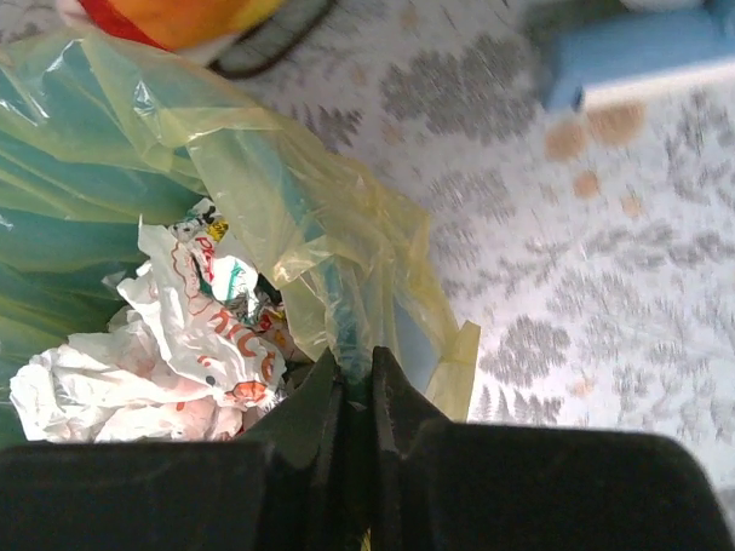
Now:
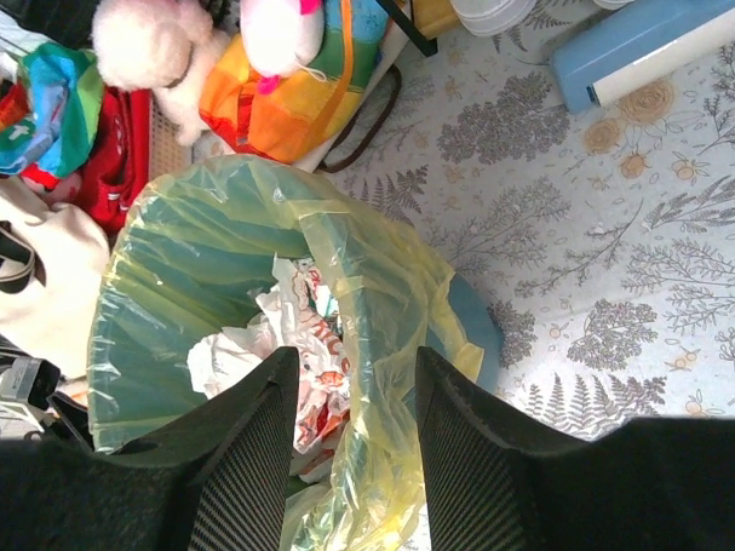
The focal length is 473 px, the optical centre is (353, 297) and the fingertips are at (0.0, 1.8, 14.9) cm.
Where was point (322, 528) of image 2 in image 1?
out of view
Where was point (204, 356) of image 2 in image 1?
[38, 384]
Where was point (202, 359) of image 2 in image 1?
[37, 388]
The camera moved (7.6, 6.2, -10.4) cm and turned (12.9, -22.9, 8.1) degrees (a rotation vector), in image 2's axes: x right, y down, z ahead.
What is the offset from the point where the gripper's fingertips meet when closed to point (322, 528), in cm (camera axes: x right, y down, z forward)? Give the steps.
Same point in image 1: out of view, so can't triangulate
Depth by eye ~ 20.3 cm
Right of the camera = (x - centre x) * depth / focal length = (322 - 353) * 20.3 / 473 = -1.3 cm
Down from the camera = (y - centre y) * depth / focal length = (528 - 297) * 20.3 / 473 = 9.9 cm
From the fingertips = (right, down, depth) - fingertips = (-1.3, 9.9, 20.3) - (0.0, 1.8, 14.9) = (-1.3, 8.1, 5.4) cm
Between the fingers? no
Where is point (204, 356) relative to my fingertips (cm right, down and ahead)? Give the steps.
Same point in image 1: (38, 384)
Lens distortion: small
Without the rotation = (38, 384) rotated by (-12.9, 22.9, -8.1) degrees = (271, 507)
Disparity in y = 507 - 356 = 151 px
Pixels from centre = 507 - 297 = 210 px
Depth = (focal length * move down - pixels from centre * move ahead) / disparity = (473 * 6.2 - 210 * (-10.4)) / 151 = (2932.6 - (-2184)) / 151 = 5116.6 / 151 = 33.9 cm
Right of the camera ~ -10.8 cm
Down from the camera ~ 4.3 cm
From the fingertips = (right, down, depth) - fingertips = (-10.8, 4.3, 33.9) - (0.0, 1.8, 14.9) = (-10.8, 2.5, 19.0) cm
Between the fingers? no
